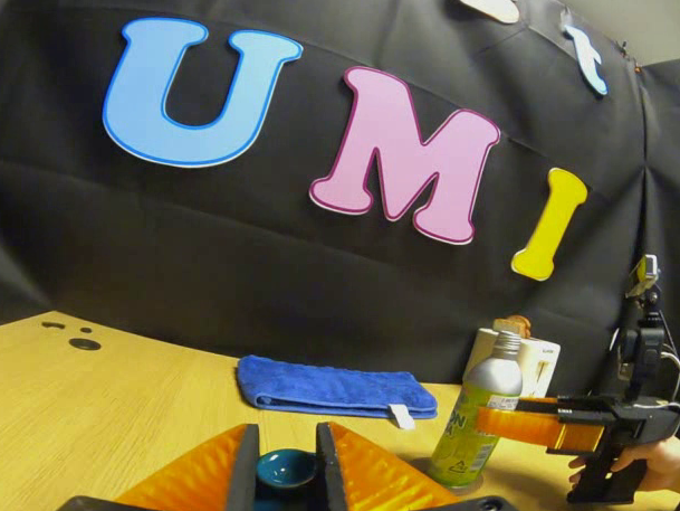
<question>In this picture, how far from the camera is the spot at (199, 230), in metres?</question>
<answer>I'd estimate 0.60 m.</answer>
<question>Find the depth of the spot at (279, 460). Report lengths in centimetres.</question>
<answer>It's 12 cm away.</answer>
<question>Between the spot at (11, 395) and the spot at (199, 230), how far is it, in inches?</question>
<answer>Approximately 17 in.</answer>
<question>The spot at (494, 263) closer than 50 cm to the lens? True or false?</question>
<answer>False.</answer>
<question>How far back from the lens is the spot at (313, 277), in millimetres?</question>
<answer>669 mm, roughly.</answer>
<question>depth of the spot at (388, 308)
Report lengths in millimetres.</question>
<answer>I'd estimate 716 mm.</answer>
